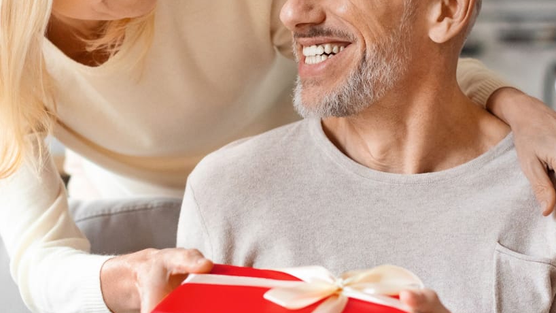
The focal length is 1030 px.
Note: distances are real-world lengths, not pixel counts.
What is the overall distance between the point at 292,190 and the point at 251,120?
448 millimetres

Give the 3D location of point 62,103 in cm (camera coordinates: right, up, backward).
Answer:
(-34, 8, -163)

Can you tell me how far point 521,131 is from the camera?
4.25 ft

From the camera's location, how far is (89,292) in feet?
4.18

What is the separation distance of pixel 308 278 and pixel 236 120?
0.81 m

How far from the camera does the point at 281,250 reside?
4.23ft

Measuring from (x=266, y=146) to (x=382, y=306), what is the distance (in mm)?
502

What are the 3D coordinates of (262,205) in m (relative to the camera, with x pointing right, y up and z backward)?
(-0.02, -0.06, -1.32)

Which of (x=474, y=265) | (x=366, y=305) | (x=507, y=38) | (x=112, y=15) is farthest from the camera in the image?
(x=507, y=38)

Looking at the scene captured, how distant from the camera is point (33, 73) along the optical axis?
148cm

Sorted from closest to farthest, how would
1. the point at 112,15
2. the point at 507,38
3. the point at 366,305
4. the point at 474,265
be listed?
the point at 366,305
the point at 474,265
the point at 112,15
the point at 507,38

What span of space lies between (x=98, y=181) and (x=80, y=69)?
379mm

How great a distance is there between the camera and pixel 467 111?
1378 mm

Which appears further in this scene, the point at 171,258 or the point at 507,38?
the point at 507,38

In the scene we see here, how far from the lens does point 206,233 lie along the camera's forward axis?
1.33 meters

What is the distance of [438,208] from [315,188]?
0.16m

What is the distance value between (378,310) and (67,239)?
61 centimetres

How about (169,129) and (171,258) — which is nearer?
(171,258)

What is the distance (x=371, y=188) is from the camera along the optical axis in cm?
131

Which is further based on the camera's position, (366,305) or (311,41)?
(311,41)

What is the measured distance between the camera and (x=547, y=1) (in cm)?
403

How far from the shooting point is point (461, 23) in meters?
1.33

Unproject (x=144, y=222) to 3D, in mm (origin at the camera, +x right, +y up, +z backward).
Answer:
(-194, -96, -1507)
